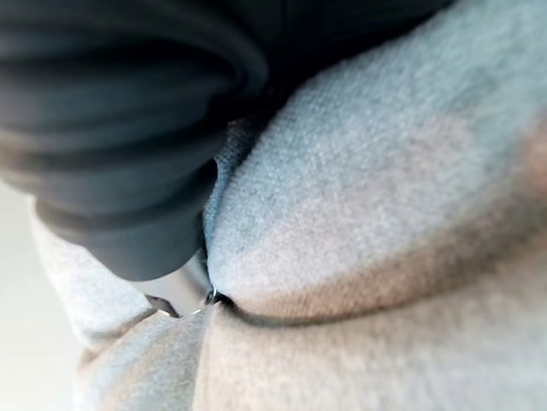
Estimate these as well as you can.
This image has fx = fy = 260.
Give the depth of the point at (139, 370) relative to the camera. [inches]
3.7 inches
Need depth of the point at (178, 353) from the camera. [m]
0.088 meters
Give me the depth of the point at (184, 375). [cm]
8.5 centimeters
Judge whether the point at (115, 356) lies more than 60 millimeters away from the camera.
yes
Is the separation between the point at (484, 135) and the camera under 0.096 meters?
yes
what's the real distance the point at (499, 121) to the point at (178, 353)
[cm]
10.2 centimeters
